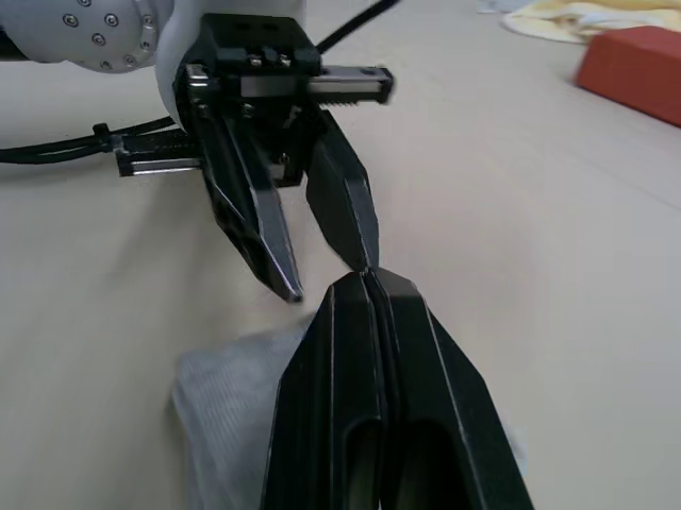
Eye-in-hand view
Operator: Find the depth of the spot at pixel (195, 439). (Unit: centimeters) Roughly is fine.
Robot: Looks like 14 centimeters.
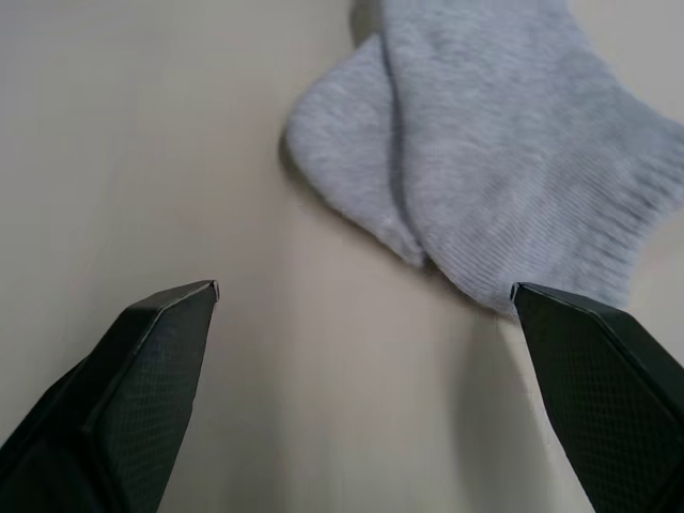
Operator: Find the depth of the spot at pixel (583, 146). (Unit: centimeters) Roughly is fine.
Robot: Looks like 14 centimeters.
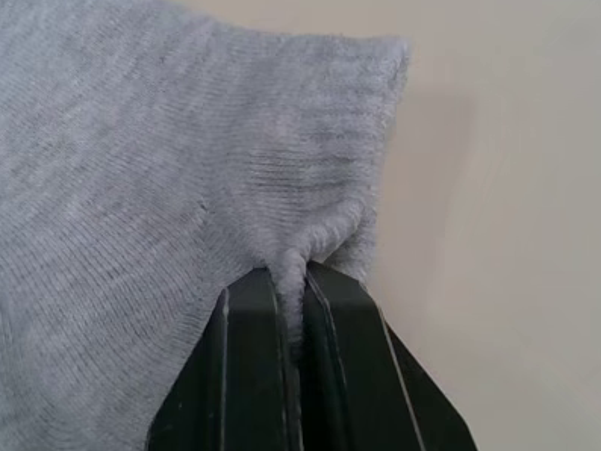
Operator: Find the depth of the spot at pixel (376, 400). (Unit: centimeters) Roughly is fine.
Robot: Looks like 6 centimeters.
